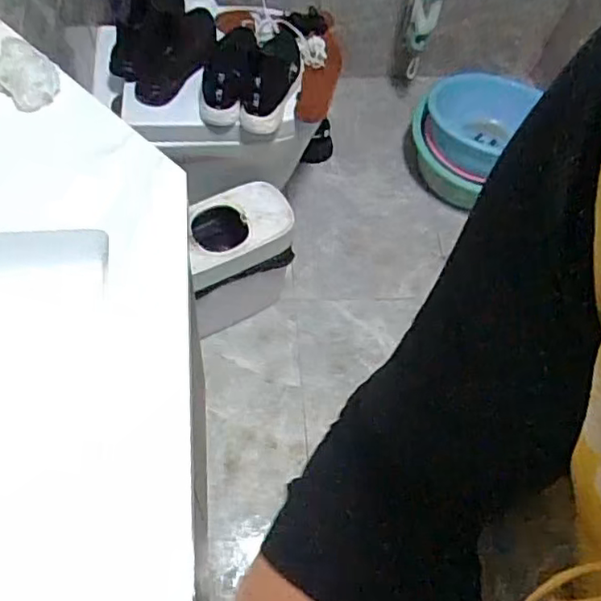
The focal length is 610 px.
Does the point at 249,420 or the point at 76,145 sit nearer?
the point at 76,145

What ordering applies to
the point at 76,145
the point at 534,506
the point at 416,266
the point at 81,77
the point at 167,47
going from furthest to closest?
1. the point at 416,266
2. the point at 81,77
3. the point at 167,47
4. the point at 76,145
5. the point at 534,506

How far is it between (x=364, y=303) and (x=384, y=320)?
0.219 feet

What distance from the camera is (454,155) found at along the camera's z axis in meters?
1.713

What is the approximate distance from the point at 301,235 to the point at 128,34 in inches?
26.14

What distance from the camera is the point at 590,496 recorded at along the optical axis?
0.212 metres

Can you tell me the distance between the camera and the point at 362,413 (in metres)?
0.366

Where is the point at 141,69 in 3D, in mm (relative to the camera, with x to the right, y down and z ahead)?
(-317, -452, 1196)

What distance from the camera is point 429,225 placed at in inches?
66.48

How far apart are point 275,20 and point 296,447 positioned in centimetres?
90.7

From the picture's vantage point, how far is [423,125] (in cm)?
168.0

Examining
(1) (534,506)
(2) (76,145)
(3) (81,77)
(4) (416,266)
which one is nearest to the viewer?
(1) (534,506)

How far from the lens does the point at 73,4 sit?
3.848ft

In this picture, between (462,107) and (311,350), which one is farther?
(462,107)

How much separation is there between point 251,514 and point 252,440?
0.541ft

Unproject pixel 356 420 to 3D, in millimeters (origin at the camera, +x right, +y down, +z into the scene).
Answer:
(33, 74, 370)

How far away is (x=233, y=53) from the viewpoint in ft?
4.088

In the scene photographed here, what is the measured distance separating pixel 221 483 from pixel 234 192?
2.052ft

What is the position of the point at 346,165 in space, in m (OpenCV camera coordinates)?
(0.118, -0.371, 1.745)

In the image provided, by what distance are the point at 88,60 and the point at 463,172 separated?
973 millimetres

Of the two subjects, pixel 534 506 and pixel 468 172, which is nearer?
pixel 534 506

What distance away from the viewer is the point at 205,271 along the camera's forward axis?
1.218 meters

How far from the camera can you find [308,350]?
1484 millimetres
